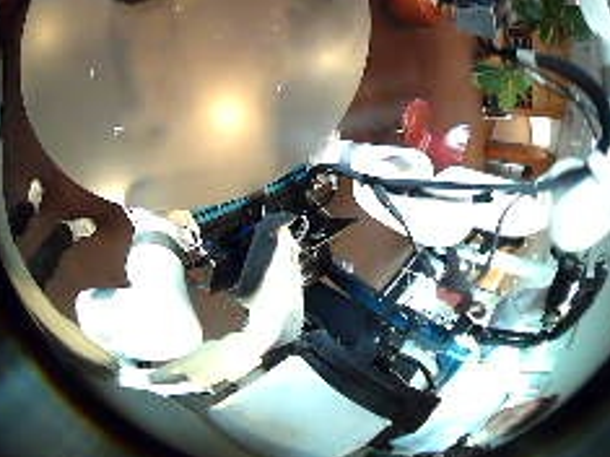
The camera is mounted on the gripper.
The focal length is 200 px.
<question>camera to the spot at (206, 99) distance pls
Give it in metres. A rough figure will do. Leave out the unit.</question>
<answer>0.28</answer>
<question>Depth of the spot at (359, 120) minus depth of the spot at (359, 58)? Give it in metres. A rough figure will do. Leave out the unit.</question>
<answer>1.01</answer>
<question>Which is nearer to the camera, would you say: the spot at (395, 63) or the spot at (195, 138)?</question>
<answer>spot at (195, 138)</answer>
<question>From where the camera stands, is the spot at (408, 14) or the spot at (203, 240) closer?</question>
<answer>spot at (203, 240)</answer>
<question>Please compute the straight-line distance between the spot at (206, 99) and the spot at (359, 58). Give it in metres. A rough figure will do. Leave out the unit.</question>
<answer>0.41</answer>
<question>How long would a straight line from the spot at (195, 138) to the spot at (408, 14) be? Give it in metres. A rough figure will do. Leave out the unit.</question>
<answer>1.95</answer>
